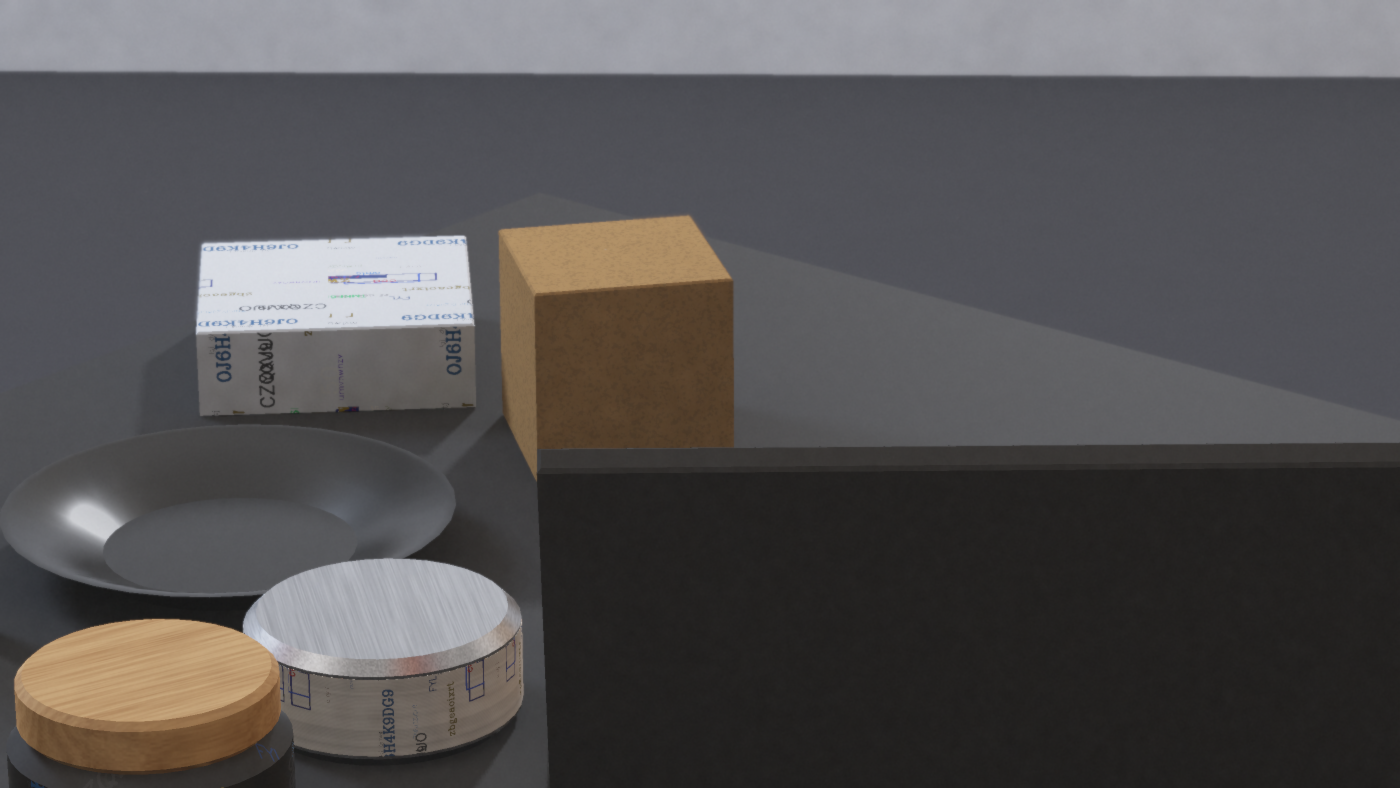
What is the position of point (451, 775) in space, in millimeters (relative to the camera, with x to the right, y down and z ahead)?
(-74, 114, 1400)

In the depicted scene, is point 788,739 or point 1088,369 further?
point 1088,369

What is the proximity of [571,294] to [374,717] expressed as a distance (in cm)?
24.2

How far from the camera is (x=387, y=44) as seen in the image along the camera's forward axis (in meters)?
4.91

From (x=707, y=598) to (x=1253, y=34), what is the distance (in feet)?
12.32

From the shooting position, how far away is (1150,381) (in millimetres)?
1708

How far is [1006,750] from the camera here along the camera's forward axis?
1.25 m

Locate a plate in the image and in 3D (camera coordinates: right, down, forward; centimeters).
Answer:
(224, 511), at (-16.1, 4.0, 158.4)

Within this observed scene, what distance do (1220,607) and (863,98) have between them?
3.65 meters

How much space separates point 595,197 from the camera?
4.53 metres

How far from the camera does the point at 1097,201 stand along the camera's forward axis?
451.5 centimetres

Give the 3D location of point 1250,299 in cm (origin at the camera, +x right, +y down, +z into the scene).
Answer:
(50.0, -8.6, 425.3)

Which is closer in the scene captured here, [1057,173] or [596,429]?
[596,429]

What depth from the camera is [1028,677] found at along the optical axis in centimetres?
122.3

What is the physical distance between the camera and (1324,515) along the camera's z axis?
1172mm

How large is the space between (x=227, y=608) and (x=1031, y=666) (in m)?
0.38

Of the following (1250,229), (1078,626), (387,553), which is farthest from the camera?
(1250,229)

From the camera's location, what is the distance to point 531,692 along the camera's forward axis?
1456 millimetres
